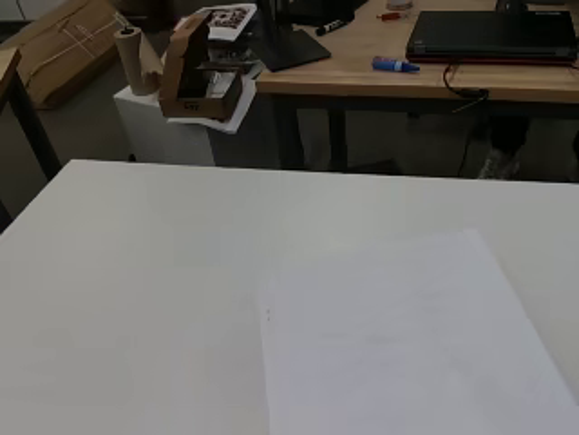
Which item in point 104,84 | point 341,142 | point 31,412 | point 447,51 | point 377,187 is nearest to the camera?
point 31,412

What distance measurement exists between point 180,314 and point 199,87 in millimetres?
1153

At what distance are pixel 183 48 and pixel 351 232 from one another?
1.026 meters

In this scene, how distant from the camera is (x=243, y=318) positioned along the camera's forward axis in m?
0.611

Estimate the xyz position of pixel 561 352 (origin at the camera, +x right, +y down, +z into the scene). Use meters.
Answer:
(0.260, 0.130, 0.533)

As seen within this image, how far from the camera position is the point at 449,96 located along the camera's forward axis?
1.194 m

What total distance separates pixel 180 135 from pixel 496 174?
3.836 feet

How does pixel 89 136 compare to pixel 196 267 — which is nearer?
pixel 196 267

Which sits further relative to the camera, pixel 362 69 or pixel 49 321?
pixel 362 69

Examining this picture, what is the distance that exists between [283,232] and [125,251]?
0.681 ft

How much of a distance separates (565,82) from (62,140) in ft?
7.228

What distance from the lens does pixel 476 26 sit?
4.325 ft

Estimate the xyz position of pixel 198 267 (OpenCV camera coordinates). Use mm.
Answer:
(-116, 62, 681)

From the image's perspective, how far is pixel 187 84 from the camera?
1.643 m

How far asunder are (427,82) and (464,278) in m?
0.825

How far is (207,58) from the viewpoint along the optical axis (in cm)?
177.7

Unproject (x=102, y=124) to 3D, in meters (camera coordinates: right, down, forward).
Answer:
(-0.919, -0.453, 2.677)

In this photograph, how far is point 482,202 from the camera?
0.708 meters

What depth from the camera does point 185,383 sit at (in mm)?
555

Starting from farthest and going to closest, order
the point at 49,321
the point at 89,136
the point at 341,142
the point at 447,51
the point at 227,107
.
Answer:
the point at 89,136
the point at 341,142
the point at 227,107
the point at 447,51
the point at 49,321

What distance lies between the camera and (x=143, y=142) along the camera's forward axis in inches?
75.98

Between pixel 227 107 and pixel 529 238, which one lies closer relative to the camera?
pixel 529 238

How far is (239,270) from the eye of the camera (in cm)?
66.6
